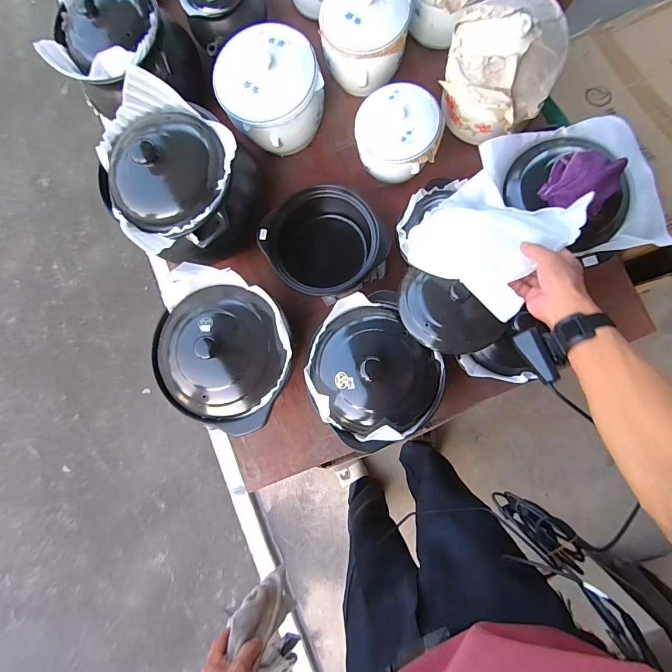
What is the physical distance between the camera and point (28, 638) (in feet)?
4.300

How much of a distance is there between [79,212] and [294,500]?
1450mm

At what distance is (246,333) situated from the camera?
670mm

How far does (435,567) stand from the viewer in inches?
23.14

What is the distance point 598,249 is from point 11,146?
6.745 ft

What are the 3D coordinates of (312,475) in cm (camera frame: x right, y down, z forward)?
(-8.3, 49.1, 130.1)

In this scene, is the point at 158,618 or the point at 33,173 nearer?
the point at 158,618

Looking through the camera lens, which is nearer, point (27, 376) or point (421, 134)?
point (421, 134)

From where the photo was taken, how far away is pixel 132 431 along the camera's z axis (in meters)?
1.386

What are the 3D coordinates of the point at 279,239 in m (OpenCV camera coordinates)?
(-0.124, -0.211, 0.809)

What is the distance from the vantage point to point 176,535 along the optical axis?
1303 mm

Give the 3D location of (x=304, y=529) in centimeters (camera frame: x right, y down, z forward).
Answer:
(-11.2, 67.7, 129.4)

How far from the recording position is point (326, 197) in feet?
2.352

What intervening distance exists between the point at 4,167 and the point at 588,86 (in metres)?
2.003

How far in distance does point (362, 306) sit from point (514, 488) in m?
0.983

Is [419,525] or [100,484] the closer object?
[419,525]

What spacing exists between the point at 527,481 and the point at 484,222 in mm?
1022

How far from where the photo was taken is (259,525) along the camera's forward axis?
1299mm

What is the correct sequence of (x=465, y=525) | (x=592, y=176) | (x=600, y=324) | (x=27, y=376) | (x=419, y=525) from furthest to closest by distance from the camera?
(x=27, y=376), (x=419, y=525), (x=465, y=525), (x=592, y=176), (x=600, y=324)

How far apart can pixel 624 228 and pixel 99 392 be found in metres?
1.640

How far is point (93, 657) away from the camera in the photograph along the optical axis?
4.271ft

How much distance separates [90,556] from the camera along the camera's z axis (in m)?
1.345

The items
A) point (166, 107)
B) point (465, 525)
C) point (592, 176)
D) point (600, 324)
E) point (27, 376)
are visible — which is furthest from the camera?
point (27, 376)
